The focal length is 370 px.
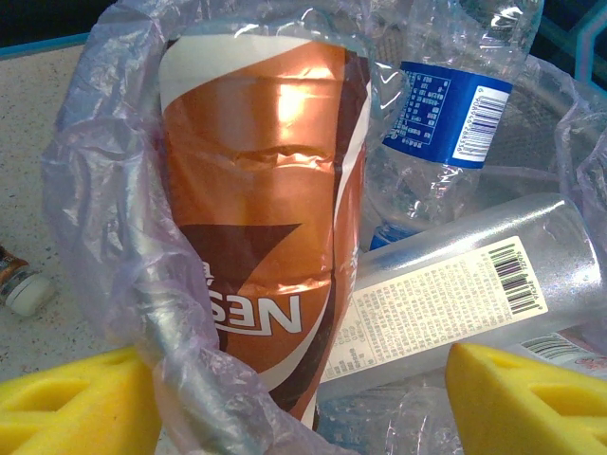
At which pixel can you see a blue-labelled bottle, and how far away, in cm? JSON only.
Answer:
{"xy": [446, 119], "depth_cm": 17.0}

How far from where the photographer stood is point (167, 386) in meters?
0.065

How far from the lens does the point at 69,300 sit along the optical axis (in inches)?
12.75

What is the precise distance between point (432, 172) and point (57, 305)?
0.324 metres

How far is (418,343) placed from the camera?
0.494ft

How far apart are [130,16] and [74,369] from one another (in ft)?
0.302

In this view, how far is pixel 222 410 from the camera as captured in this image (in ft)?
0.215

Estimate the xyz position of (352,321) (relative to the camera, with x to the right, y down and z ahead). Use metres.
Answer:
(0.021, 0.040, 0.157)

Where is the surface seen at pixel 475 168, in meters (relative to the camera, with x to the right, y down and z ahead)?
(0.083, -0.028, 0.177)

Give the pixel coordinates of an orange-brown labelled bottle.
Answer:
[276, 218]

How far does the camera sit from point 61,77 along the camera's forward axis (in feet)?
1.492

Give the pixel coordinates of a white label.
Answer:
(456,284)

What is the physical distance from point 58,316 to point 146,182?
30.2 cm

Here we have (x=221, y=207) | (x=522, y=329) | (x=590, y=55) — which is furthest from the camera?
(x=590, y=55)

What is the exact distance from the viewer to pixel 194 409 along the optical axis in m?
0.064

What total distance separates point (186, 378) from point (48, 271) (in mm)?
337

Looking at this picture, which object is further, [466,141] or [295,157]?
[466,141]

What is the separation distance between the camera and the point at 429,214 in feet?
0.587

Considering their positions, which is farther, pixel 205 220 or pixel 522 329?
pixel 522 329

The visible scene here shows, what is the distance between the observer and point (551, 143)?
0.726 ft
